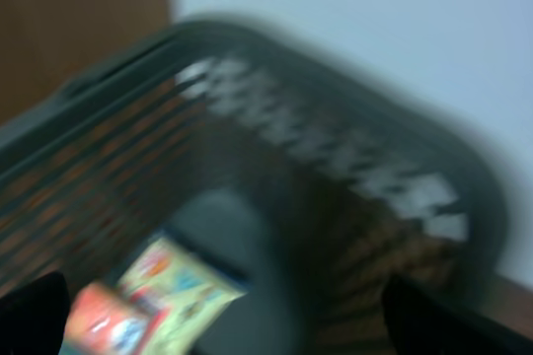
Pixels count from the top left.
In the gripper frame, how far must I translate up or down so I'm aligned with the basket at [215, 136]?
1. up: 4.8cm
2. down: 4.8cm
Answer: 2. down: 4.8cm
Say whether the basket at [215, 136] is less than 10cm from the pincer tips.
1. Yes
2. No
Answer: 2. No
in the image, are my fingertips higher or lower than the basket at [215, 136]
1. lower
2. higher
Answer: 1. lower
